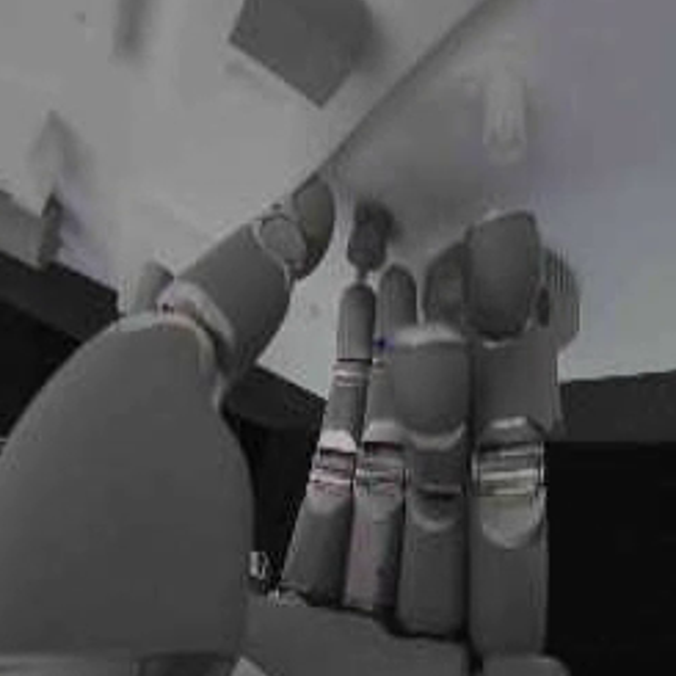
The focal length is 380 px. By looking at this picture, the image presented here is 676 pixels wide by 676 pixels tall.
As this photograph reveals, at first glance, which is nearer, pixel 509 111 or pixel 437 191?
pixel 509 111

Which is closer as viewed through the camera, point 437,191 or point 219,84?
point 219,84

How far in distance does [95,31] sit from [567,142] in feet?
0.407

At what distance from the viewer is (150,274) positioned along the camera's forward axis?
0.168m

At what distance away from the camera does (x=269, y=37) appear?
0.056 metres

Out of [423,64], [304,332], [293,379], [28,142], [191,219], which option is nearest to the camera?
[423,64]

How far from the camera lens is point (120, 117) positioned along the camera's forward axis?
0.358ft

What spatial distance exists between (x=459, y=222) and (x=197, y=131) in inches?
3.44

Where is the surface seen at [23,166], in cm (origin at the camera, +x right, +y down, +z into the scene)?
(-11.8, -5.8, 10.5)

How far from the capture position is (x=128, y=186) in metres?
0.143

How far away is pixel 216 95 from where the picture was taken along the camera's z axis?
0.090 m

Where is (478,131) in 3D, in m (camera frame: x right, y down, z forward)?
(0.038, -0.043, 0.091)

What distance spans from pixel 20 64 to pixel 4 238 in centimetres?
10.2

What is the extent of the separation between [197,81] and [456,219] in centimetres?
8.5

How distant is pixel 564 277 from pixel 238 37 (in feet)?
0.374

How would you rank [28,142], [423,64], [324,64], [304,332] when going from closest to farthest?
[324,64] < [423,64] < [28,142] < [304,332]

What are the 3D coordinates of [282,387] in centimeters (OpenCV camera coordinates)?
(-6.2, 4.4, 41.1)

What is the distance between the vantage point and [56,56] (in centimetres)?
8.5

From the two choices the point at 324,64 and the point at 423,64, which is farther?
the point at 423,64

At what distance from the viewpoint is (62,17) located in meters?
0.070

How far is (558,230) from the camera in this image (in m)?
0.107

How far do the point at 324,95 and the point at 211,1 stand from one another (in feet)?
0.108

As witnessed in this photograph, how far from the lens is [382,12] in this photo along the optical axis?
6.5 centimetres
